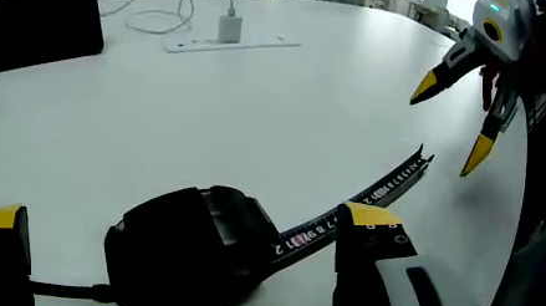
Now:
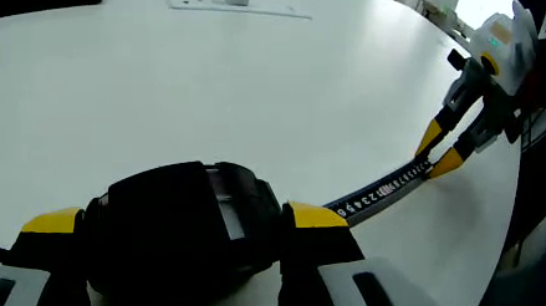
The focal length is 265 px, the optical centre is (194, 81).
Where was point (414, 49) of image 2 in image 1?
[409, 55]
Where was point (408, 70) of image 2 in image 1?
[402, 79]
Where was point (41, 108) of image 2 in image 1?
[56, 155]
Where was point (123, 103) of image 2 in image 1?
[130, 146]
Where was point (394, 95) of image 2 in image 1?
[388, 106]
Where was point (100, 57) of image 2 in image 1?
[105, 105]
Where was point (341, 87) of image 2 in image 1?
[334, 108]
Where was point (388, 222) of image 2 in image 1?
hidden
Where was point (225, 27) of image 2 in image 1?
[219, 66]
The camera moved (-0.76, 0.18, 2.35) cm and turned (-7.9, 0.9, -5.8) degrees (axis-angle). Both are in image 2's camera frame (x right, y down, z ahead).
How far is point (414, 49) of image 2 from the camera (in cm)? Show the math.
In image 1: (409, 55)
Lens distortion: too large to triangulate
Estimated depth ≈ 52.9 cm
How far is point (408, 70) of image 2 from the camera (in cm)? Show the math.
In image 1: (402, 79)
Lens distortion: too large to triangulate
Estimated depth ≈ 39.8 cm
